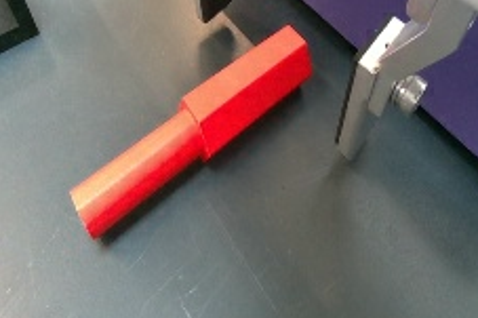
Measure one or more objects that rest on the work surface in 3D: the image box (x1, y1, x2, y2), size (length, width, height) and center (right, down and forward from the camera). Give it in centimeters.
1. red plastic peg: [72, 27, 312, 238], [9.7, 1.7, 2.0], [-1.3, -1.1, 13.0] cm

